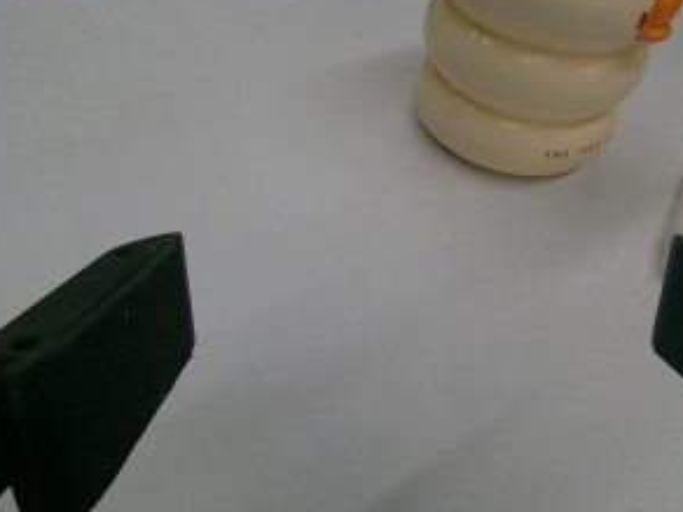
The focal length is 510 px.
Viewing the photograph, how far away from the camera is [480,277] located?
201 millimetres

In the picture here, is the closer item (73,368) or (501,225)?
(73,368)

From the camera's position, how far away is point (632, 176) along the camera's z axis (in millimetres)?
246

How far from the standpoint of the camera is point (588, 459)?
0.510ft

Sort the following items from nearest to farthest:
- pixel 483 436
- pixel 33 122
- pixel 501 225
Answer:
pixel 483 436 < pixel 501 225 < pixel 33 122

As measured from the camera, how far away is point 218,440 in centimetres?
15.6

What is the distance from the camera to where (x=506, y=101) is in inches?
8.13

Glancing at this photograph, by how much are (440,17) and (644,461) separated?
18.8cm

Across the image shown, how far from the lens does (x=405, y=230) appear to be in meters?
0.215

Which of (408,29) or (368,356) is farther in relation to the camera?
(408,29)

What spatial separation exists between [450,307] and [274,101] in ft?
0.490

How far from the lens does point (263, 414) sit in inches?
6.36

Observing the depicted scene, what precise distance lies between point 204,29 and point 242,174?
136 mm

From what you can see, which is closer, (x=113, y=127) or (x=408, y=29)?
(x=113, y=127)

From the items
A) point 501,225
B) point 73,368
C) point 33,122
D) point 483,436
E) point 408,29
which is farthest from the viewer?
point 408,29

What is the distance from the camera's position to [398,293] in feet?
0.637

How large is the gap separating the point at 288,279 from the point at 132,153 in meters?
0.103

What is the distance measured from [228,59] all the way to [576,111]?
7.63 inches

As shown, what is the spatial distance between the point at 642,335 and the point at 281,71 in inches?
8.93

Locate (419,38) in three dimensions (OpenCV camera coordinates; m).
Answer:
(0.051, -0.142, 0.324)

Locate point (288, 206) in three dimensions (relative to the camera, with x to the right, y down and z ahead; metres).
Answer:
(-0.022, -0.021, 0.221)

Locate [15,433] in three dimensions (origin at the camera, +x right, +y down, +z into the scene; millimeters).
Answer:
(-37, 20, 62)

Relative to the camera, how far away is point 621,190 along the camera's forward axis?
0.783 ft
